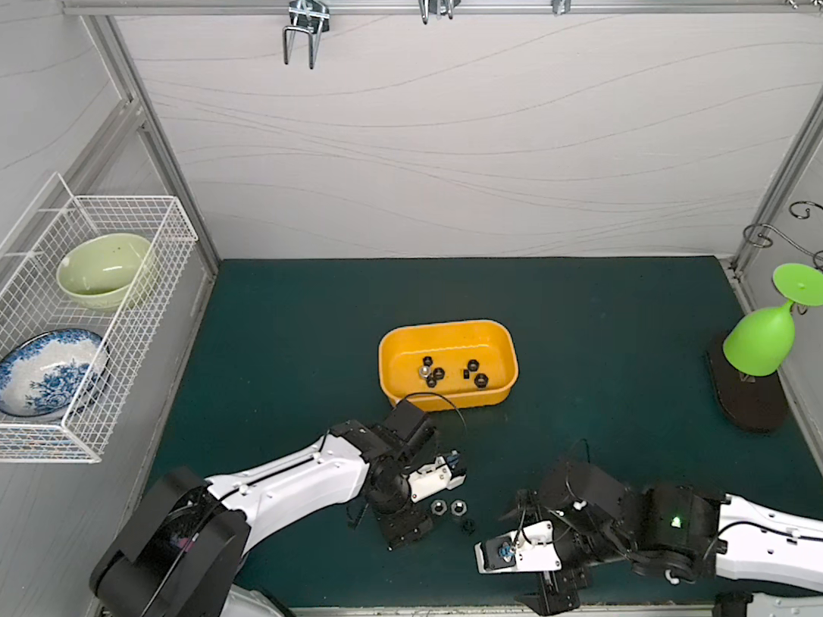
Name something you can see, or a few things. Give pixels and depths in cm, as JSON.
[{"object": "black cylinder stand", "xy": [758, 402], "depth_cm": 100.1}, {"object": "green ceramic bowl", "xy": [96, 273], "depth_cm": 73.2}, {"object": "white wire basket", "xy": [39, 357], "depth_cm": 64.8}, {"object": "metal double hook", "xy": [311, 13], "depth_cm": 79.9}, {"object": "blue white patterned bowl", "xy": [54, 374], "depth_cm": 65.6}, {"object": "green plastic goblet", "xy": [759, 343], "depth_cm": 80.1}]
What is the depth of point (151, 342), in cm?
70.1
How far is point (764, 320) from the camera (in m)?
0.799
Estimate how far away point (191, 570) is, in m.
0.434
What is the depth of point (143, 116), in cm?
94.8
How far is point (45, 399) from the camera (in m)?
0.638
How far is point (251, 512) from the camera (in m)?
0.473
